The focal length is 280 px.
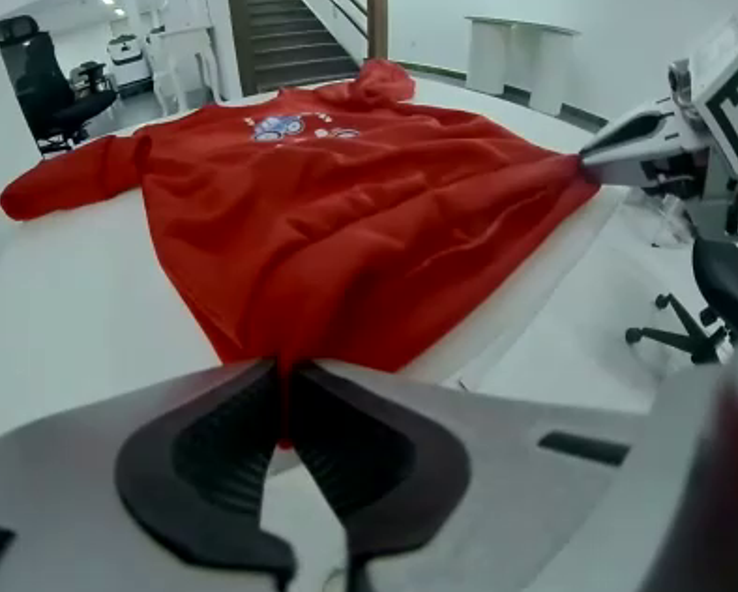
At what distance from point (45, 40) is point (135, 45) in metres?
3.296

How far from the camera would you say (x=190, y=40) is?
127.2cm

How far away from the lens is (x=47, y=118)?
0.623m

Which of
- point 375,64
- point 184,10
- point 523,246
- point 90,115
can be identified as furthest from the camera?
point 184,10

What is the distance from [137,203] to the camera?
20.2 centimetres

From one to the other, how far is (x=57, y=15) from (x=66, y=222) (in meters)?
7.012

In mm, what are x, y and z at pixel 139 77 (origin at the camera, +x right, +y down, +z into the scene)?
(-3528, -3426, 2601)

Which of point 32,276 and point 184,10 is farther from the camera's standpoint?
point 184,10

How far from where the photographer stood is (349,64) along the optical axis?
2348mm

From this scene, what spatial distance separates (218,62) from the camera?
1.544 m

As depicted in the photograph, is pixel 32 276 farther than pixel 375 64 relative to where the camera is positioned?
No

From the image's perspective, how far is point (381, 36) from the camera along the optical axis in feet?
6.648

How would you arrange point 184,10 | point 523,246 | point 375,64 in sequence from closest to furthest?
point 523,246 < point 375,64 < point 184,10

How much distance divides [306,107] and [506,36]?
3073mm

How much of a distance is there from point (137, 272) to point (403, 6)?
4.716m

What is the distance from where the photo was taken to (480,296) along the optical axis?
7.00 inches

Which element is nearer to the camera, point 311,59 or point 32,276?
point 32,276

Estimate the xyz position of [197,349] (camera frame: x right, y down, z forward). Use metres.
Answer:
(-0.086, 0.032, 0.131)

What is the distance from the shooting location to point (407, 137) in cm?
26.5

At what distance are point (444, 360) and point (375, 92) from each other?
38.8 centimetres

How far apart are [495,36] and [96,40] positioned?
22.418ft

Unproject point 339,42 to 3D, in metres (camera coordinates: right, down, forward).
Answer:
(-0.133, -2.744, 2.336)

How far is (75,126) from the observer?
2.580 ft
